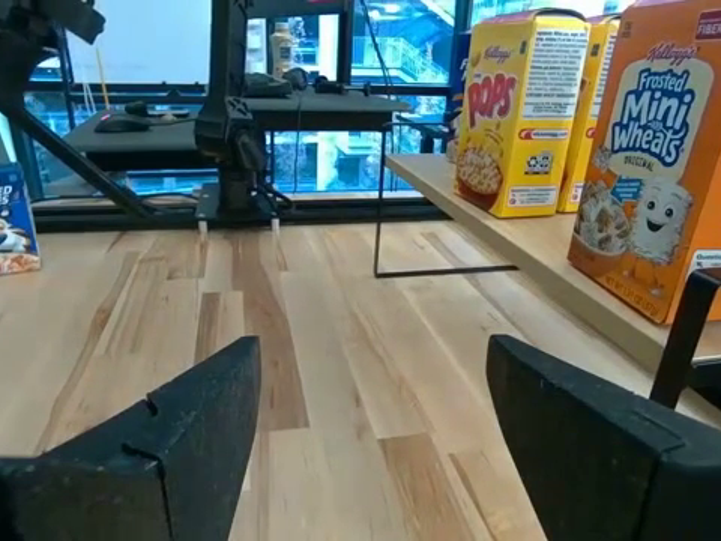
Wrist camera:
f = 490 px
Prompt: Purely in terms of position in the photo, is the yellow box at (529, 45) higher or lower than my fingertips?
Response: Higher

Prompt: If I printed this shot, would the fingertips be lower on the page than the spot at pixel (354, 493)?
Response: No

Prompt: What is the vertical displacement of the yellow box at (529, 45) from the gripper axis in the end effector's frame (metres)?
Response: 0.079 m up

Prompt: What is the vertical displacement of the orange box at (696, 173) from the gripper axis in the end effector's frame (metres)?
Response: 0.027 m up

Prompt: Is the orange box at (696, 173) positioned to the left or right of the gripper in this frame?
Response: Right

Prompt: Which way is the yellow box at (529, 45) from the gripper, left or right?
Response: Right

